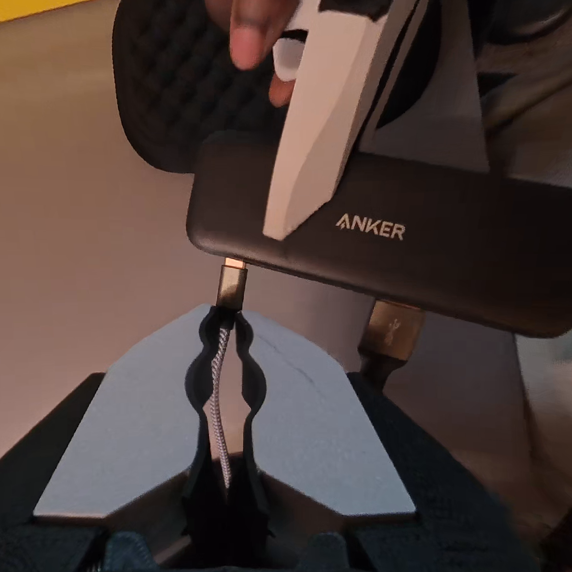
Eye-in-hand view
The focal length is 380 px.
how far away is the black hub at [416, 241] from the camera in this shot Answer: around 12.1 centimeters
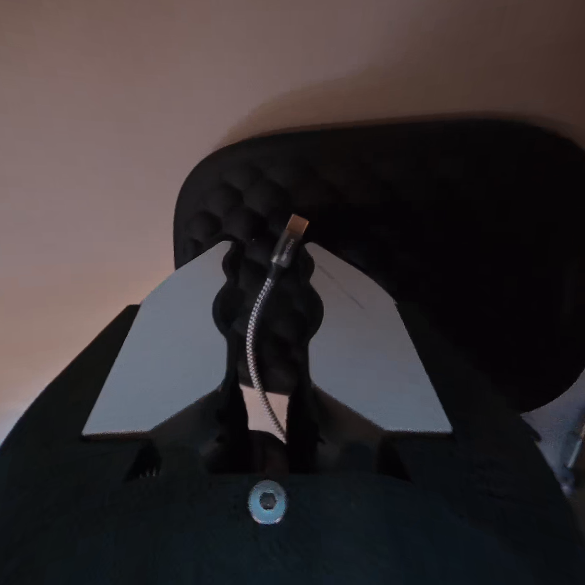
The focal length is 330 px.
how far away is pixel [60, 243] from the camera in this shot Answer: around 20.0 centimeters
